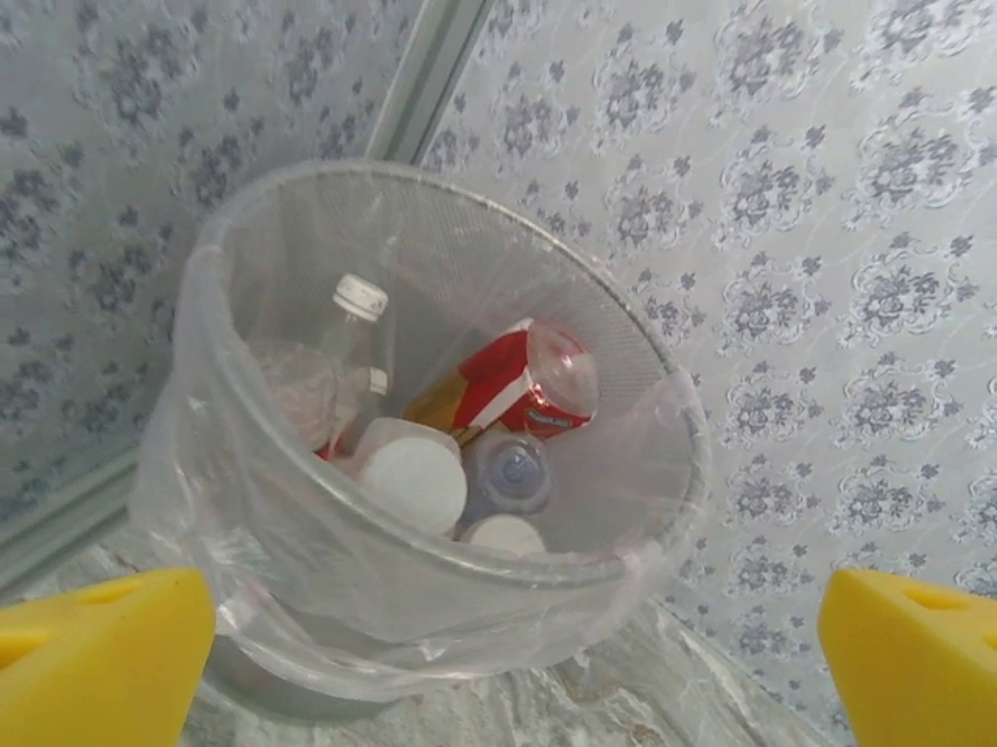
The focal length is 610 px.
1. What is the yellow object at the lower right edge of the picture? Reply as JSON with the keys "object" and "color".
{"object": "gripper finger", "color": "yellow"}
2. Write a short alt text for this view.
A bag-lined bin holding bottles and other discarded containers stands in a corner between floral-patterned walls.
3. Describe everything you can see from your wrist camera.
A round, greyish bin lined with a clear plastic bag stands in a corner on a marbled grey floor, holding bottles, white-topped items and a red and gold container. The walls behind it are covered in a pale floral pattern, with a grey-green strip running up the corner. Two yellow gripper fingers show at the lower left and lower right edges.
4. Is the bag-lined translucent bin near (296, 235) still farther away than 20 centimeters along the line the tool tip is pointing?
yes
